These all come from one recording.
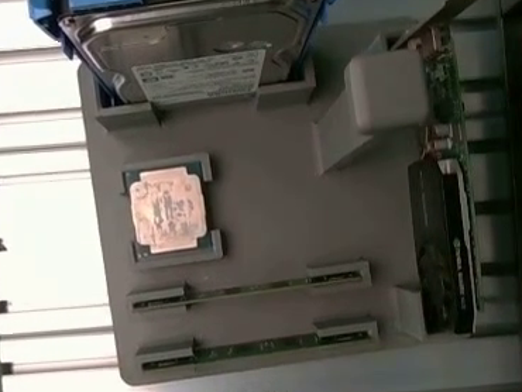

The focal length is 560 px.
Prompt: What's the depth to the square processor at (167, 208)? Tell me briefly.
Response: Looks like 33.2cm.

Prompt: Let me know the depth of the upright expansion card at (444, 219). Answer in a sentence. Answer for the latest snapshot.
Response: Its depth is about 28.4cm.

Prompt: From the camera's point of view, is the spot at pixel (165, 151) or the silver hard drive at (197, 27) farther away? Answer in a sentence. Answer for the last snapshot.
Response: The spot at pixel (165, 151) is further.

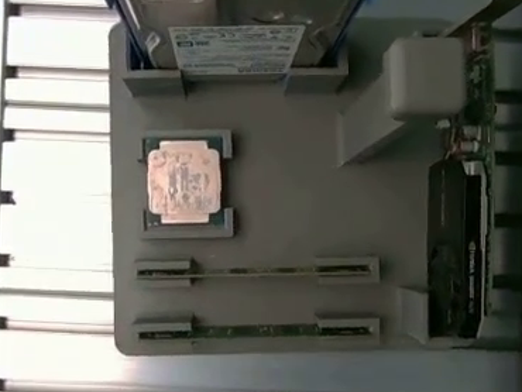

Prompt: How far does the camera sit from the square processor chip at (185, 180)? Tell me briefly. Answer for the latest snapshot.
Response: Approximately 33.1cm.

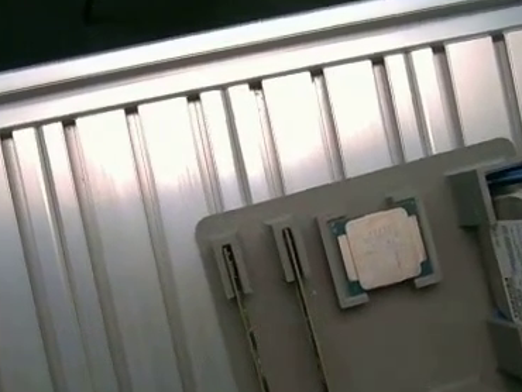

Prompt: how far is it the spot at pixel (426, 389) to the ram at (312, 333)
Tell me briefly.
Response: roughly 8.5cm

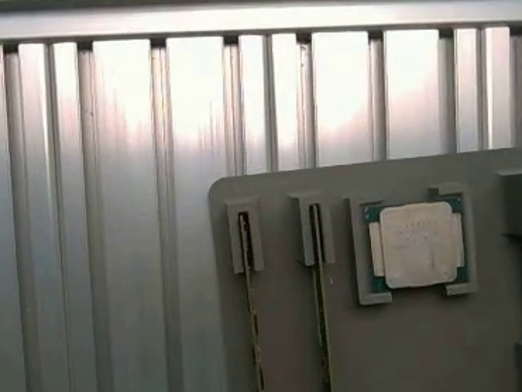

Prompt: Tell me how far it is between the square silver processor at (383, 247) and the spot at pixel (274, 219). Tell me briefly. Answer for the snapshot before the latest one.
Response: Just about 6.7cm.

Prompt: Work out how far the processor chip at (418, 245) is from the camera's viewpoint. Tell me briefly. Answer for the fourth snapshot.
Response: Around 29.3cm.

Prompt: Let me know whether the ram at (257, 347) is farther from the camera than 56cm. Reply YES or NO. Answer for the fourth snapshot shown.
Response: NO

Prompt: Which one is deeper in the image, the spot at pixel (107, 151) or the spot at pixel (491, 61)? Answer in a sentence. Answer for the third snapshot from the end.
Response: The spot at pixel (107, 151) is deeper.

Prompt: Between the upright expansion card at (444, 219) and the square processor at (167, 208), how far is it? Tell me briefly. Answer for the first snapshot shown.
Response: About 15.6cm apart.

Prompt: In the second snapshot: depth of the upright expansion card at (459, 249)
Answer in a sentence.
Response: It's 28.3cm away.

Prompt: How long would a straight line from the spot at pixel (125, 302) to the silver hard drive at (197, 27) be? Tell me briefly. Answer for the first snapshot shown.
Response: Estimated: 18.8cm.

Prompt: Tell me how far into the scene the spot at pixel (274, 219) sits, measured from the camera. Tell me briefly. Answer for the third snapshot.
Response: Depth: 34.3cm.

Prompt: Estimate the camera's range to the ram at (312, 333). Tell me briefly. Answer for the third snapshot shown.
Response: Depth: 32.6cm.

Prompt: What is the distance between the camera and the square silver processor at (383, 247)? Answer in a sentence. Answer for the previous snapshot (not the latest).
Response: It's about 33.4cm away.

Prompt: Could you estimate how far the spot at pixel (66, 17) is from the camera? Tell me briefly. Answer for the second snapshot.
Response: Roughly 35.6cm.

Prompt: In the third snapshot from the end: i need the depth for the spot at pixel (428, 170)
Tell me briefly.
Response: 35.1cm.

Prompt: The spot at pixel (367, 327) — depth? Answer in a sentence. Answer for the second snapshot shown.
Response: I'd estimate 32.5cm.

